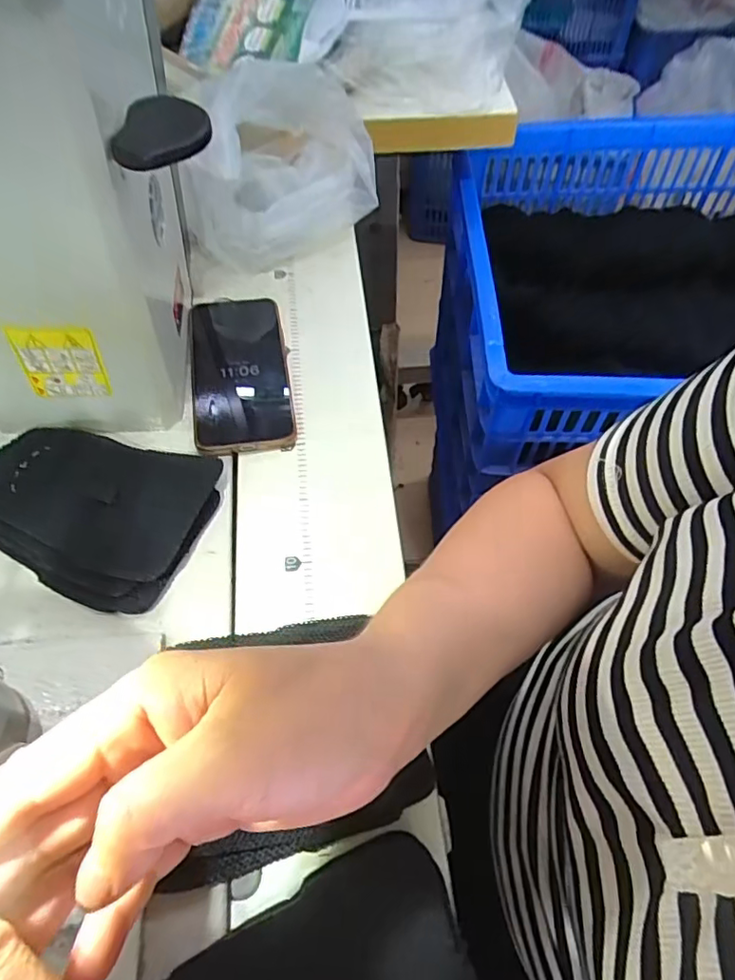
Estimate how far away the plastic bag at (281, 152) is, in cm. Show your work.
Endpoints: (269, 60), (269, 271)
True size ≈ 19.3 cm
Apparent size = 271 - 60 = 211 px
Focal length ≈ 580 px
Distance from the camera = focal length * true size / apparent size = 580 * 19.3 / 211 = 53.1 cm
